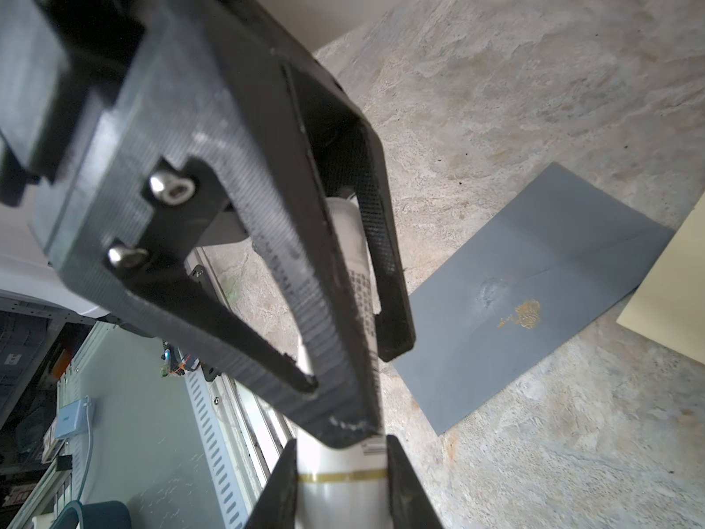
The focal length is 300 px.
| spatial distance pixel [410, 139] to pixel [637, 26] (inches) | 7.9 |
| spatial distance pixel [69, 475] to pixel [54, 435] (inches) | 4.2 |
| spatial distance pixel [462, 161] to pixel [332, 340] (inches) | 12.5 |
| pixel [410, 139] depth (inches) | 14.8 |
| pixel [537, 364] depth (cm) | 23.8 |
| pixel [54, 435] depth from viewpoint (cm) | 59.6 |
